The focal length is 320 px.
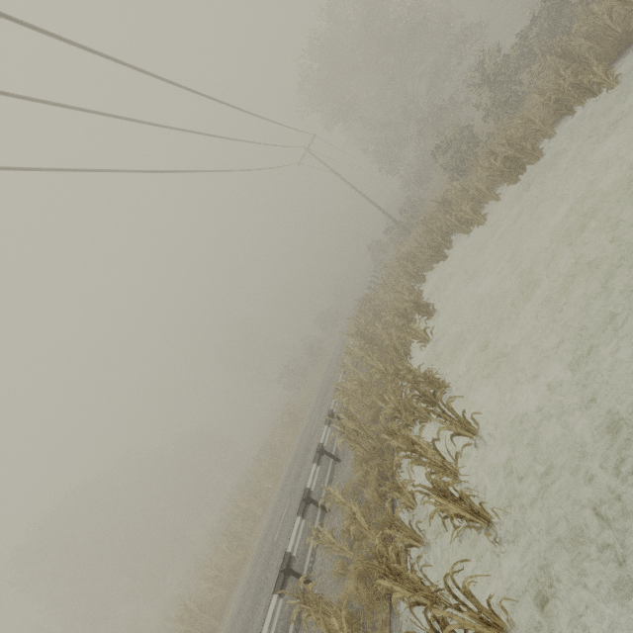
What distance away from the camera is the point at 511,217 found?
11789 millimetres

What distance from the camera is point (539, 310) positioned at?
25.0 ft

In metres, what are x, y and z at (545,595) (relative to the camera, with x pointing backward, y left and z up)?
(-4.14, -3.00, -3.66)

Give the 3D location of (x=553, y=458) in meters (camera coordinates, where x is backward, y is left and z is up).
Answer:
(-5.13, -3.84, -2.30)

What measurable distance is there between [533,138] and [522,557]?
1384 centimetres

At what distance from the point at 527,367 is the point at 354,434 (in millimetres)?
4669

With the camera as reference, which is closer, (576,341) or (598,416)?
(598,416)

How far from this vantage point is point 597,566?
3.82 metres

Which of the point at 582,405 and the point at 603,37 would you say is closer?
the point at 582,405

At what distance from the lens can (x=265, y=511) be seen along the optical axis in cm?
1861

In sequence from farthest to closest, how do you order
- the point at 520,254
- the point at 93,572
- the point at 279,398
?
1. the point at 279,398
2. the point at 93,572
3. the point at 520,254

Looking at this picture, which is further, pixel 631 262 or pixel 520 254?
pixel 520 254

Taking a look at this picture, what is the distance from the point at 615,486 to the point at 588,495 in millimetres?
364

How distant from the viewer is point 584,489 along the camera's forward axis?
4.45 m

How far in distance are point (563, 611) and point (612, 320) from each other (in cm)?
451

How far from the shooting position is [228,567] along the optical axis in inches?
633

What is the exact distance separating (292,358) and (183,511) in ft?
81.7

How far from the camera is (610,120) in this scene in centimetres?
914

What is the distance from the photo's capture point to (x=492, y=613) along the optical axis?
12.6 ft

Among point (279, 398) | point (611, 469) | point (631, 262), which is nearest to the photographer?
point (611, 469)

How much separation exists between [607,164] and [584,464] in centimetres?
814

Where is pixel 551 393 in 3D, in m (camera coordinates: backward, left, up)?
(-5.90, -4.38, -1.43)
